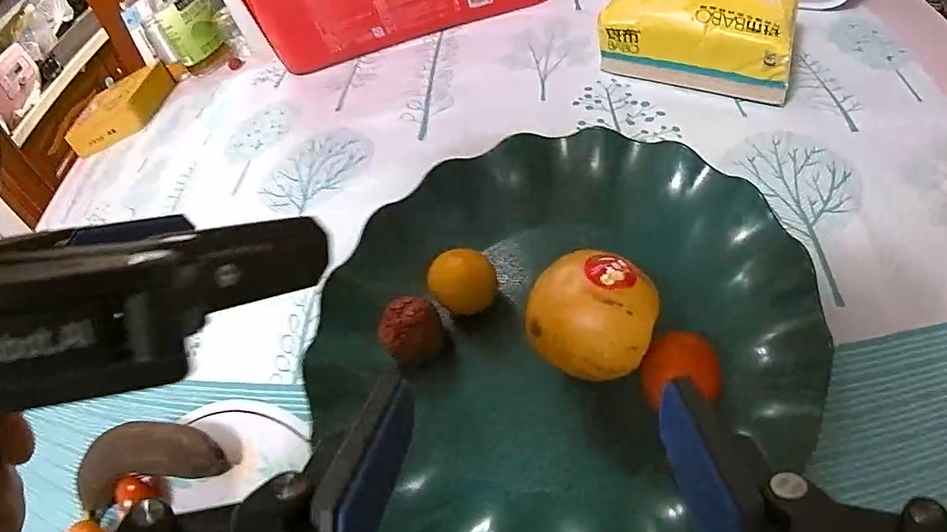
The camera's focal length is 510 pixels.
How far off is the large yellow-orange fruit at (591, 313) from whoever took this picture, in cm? About 17.8cm
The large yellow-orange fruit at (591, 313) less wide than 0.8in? No
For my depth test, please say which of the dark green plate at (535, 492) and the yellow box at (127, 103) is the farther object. The yellow box
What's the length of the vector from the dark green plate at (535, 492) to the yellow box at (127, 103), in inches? About 25.8in
